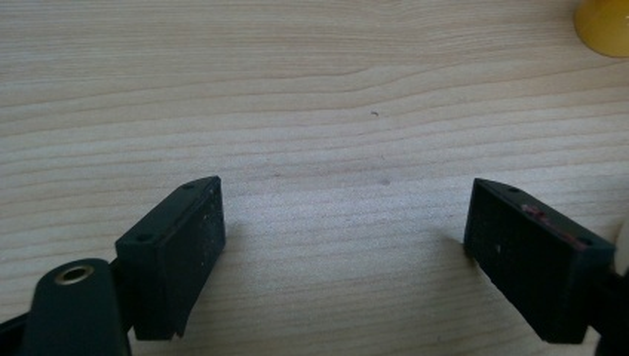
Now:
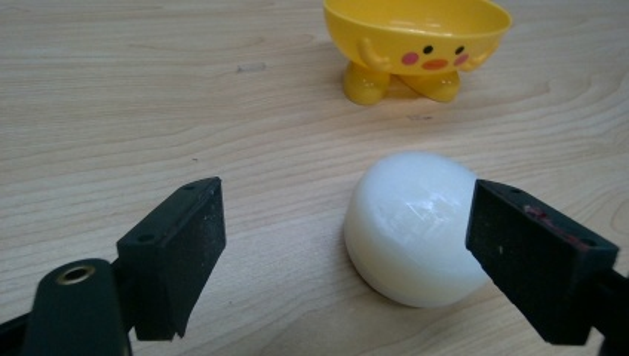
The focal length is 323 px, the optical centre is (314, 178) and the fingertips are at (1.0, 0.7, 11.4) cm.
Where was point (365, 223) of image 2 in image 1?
out of view
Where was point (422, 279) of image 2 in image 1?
out of view
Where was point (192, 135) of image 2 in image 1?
[369, 79]
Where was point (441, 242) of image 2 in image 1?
out of view
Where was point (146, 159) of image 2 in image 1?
[312, 105]
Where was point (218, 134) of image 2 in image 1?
[404, 81]
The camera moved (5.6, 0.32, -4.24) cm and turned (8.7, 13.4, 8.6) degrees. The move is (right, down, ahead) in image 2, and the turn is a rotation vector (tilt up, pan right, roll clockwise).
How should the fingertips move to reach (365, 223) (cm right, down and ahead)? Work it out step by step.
Same point in image 1: out of view, so can't triangulate
Depth ≈ 12.9 cm
Right of the camera = (x - centre x) × depth / focal length = (365 - 314) × 12.9 / 323 = 2.0 cm
Down from the camera = (y - centre y) × depth / focal length = (223 - 178) × 12.9 / 323 = 1.8 cm
From the fingertips = (right, down, depth) - fingertips = (2.0, 1.8, 12.9) - (1.0, 0.7, 11.4) = (1.0, 1.1, 1.5) cm
Is that point where the fingertips would close? maybe
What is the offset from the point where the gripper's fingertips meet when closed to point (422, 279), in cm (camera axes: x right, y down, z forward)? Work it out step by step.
Same point in image 1: out of view, so can't triangulate
Depth ≈ 12.1 cm
Right of the camera = (x - centre x) × depth / focal length = (422 - 314) × 12.1 / 323 = 4.0 cm
Down from the camera = (y - centre y) × depth / focal length = (279 - 178) × 12.1 / 323 = 3.8 cm
From the fingertips = (right, down, depth) - fingertips = (4.0, 3.8, 12.1) - (1.0, 0.7, 11.4) = (3.0, 3.1, 0.7) cm
Is that point where the fingertips would close? no
